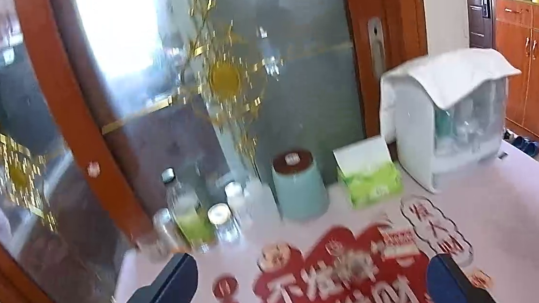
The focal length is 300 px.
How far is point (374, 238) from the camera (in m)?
0.580
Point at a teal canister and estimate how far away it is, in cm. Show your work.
Pixel: (300, 190)
Opposite edges: (289, 150), (308, 219)
Size in the image = √((308 − 289)² + (219 − 150)²) = 72 px
True size ≈ 15.6 cm
Depth = focal length × true size ÷ size in the image = 300 × 15.6 ÷ 72 = 65.0 cm
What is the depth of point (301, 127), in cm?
68.8
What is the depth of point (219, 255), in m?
0.621
